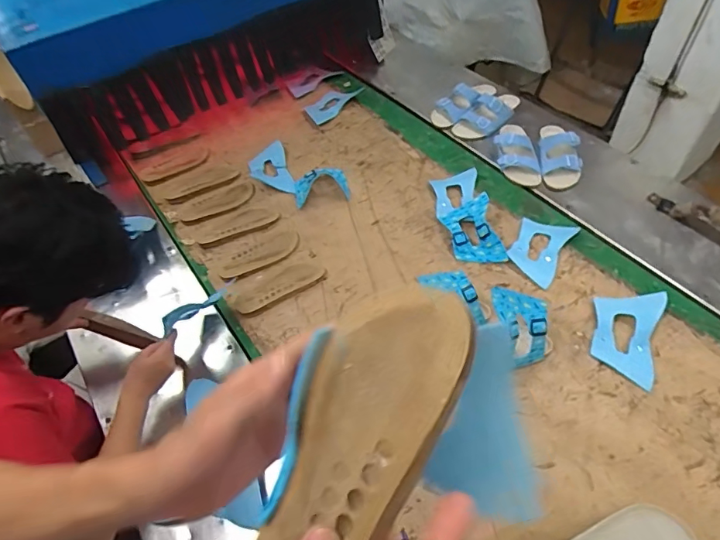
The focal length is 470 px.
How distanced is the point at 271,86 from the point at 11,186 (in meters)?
1.219

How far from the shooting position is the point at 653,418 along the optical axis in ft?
2.677

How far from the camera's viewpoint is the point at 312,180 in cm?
126.8

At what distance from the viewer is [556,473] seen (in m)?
0.784

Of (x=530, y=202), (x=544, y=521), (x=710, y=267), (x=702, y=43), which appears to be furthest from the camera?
(x=702, y=43)

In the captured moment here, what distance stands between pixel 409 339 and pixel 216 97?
184.3 cm

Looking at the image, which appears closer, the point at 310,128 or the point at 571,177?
the point at 571,177

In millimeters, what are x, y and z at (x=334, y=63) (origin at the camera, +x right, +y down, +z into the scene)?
(-95, -782, 1772)

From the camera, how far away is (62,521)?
33.8 cm

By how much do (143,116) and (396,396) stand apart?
1.679 metres

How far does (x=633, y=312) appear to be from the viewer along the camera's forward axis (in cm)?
93.2

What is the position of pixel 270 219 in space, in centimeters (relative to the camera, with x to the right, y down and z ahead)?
(-23.7, -13.4, 124.3)

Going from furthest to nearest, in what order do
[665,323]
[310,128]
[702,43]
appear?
[702,43], [310,128], [665,323]

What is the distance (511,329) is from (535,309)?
0.071 meters

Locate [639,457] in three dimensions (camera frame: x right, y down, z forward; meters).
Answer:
(0.466, 0.313, 0.784)

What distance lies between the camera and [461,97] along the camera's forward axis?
56.13 inches

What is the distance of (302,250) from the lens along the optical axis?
3.793ft

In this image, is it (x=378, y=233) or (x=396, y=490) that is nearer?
(x=396, y=490)

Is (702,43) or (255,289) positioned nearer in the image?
(255,289)

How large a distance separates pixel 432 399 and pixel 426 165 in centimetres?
111.6

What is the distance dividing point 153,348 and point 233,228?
42.0 centimetres

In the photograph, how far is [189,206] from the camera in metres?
1.306

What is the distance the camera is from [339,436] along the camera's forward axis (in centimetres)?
26.0
